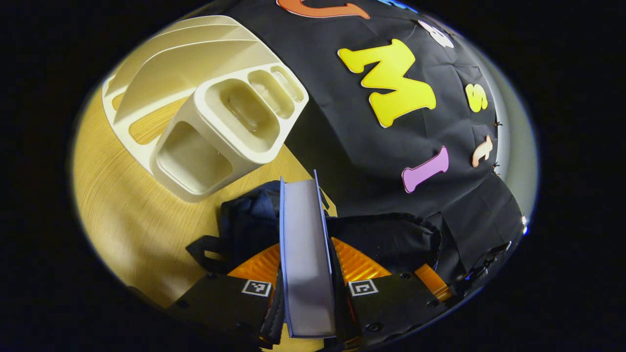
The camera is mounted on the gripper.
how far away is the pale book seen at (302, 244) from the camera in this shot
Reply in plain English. Depth: 11.4 cm.
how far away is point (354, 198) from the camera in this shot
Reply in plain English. Depth: 67.2 cm.
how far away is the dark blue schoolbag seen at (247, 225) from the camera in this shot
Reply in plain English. Depth: 19.1 cm.
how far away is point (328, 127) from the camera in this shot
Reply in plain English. Depth: 48.2 cm.
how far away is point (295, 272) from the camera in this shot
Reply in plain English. Depth: 9.7 cm.
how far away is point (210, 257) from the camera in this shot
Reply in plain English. Depth: 13.4 cm.
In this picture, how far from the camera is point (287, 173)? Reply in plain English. Point (287, 173) sits about 47.0 cm away.
